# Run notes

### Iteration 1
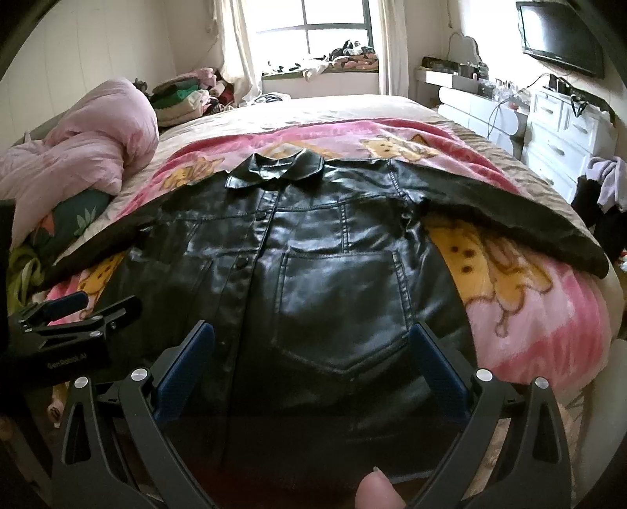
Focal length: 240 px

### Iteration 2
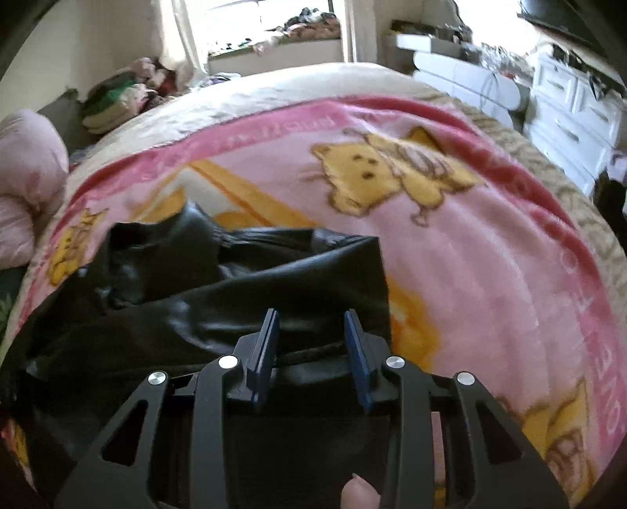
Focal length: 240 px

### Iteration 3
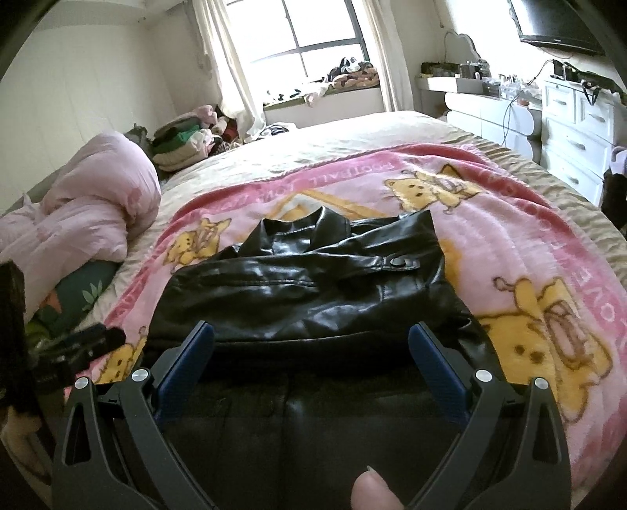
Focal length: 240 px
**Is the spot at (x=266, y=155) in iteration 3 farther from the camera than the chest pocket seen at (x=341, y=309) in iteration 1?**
yes

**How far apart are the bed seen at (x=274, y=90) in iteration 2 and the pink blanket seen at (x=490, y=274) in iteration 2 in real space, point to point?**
approximately 81.7 cm

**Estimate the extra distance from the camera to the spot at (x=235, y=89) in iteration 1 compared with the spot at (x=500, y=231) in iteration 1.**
approximately 181.6 cm

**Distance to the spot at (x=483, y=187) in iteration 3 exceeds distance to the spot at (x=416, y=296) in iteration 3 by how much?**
approximately 17.8 cm

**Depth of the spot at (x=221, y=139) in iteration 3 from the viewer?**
approximately 195.5 cm

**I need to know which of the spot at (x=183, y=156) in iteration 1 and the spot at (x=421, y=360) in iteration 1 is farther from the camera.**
the spot at (x=183, y=156) in iteration 1

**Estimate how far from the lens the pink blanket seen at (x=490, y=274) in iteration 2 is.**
approximately 15.6 cm

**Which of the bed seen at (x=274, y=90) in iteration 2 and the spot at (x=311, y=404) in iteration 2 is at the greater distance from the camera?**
the bed seen at (x=274, y=90) in iteration 2

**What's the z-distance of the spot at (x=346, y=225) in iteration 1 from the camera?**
approximately 32.0 cm

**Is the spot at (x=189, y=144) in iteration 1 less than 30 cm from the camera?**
no

